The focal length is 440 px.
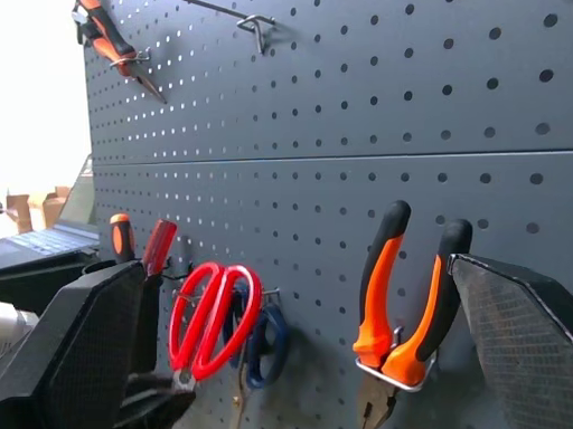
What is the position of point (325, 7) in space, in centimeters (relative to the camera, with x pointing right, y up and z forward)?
(2.5, 13.8, 30.1)

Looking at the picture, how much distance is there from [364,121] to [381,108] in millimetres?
14

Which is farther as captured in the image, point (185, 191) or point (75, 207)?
point (75, 207)

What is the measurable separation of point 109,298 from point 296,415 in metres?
0.325

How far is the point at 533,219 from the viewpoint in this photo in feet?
0.728

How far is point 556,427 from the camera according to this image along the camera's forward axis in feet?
0.231

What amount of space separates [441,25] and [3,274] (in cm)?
78.5

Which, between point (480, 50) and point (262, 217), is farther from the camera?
point (262, 217)

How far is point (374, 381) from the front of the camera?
0.860 feet

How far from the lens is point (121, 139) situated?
1.916 feet

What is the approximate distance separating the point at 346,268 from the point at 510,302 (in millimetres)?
227

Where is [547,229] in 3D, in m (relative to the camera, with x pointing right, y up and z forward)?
(0.124, -0.007, 0.217)

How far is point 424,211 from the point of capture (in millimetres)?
263

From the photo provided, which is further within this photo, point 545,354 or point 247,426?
point 247,426

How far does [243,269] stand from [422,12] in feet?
0.651

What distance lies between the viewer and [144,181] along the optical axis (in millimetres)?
537

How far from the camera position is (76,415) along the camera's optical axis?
0.213 feet

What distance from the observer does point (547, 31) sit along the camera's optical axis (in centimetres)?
21.1

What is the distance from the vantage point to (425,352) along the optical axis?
233mm

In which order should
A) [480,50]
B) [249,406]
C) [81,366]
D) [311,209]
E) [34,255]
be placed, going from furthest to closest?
1. [34,255]
2. [249,406]
3. [311,209]
4. [480,50]
5. [81,366]

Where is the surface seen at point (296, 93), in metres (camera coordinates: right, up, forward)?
(0.007, 0.089, 0.329)

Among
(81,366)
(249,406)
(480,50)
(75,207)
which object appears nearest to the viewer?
(81,366)

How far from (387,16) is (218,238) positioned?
243 millimetres
